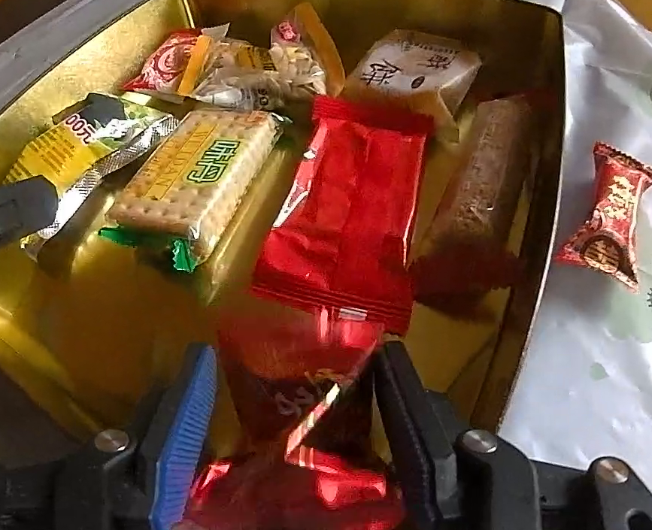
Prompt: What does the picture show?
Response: A gripper holds a shiny red packet over a gold-coloured tin containing assorted wrapped snacks.

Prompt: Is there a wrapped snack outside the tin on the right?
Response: Yes, a small red wrapped snack lies on the white surface to the right of the tin.

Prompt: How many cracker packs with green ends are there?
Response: Just one

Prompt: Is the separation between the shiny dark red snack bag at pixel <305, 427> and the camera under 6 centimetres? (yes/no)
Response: No.

